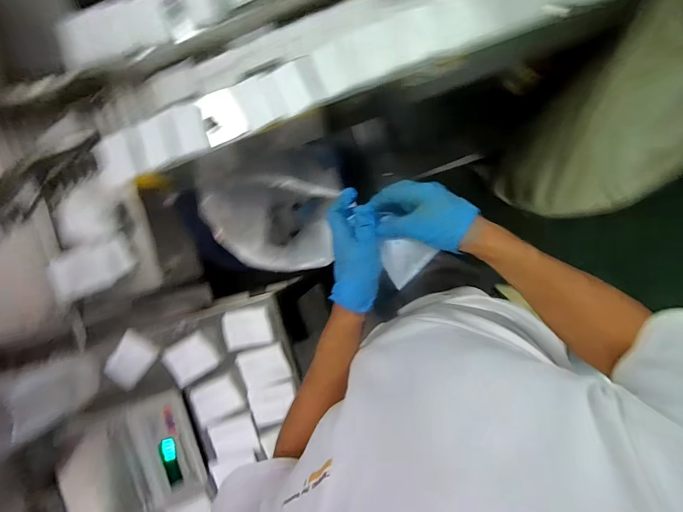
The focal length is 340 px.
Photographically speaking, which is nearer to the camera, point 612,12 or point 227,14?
point 227,14

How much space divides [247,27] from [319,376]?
0.645m

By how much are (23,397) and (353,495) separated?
0.584m

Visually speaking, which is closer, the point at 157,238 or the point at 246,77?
the point at 246,77

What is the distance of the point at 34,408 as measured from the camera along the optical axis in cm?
54.8

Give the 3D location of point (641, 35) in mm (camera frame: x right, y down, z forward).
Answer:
(563, -414, 629)

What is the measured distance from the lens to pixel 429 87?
128.1cm

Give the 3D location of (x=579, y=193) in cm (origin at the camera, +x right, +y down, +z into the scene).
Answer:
(77.0, -20.3, 108.4)

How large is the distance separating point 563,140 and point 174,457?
3.966 feet

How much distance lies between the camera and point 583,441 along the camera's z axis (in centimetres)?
20.8

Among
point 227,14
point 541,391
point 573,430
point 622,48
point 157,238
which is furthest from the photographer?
point 157,238

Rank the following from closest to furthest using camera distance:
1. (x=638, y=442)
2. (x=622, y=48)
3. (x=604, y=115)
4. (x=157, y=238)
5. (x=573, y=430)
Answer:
(x=638, y=442), (x=573, y=430), (x=622, y=48), (x=604, y=115), (x=157, y=238)

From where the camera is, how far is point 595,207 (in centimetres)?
113.6

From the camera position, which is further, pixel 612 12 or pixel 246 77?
pixel 612 12

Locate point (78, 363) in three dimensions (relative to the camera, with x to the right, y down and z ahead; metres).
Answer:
(-0.485, 0.199, 0.619)

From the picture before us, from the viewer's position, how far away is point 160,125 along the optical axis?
60.1 cm

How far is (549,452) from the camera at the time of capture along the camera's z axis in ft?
0.688

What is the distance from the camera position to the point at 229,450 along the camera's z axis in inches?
24.75

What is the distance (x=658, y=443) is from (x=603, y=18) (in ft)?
4.104

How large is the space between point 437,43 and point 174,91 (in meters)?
0.514

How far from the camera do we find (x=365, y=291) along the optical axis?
1.448 ft

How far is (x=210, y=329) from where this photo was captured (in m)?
0.647

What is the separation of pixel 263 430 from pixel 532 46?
4.556 ft
